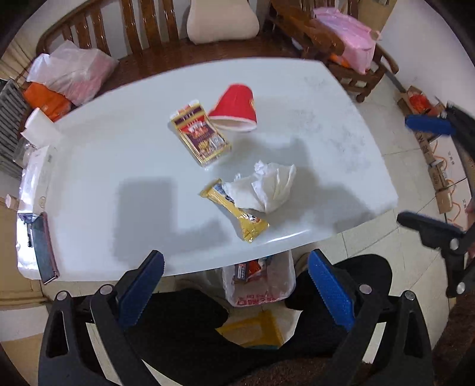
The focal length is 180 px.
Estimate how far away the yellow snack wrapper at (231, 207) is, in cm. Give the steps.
Physical span ≈ 10.5 cm
Opposite edges: (209, 185), (259, 234)
Span in the image = √((259 - 209)² + (234 - 185)²) = 70 px
Distance = focal length × physical span / span in the image = 180 × 10.5 / 70 = 27.0 cm
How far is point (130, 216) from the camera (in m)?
0.274
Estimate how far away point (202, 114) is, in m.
0.290
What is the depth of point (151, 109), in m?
0.336
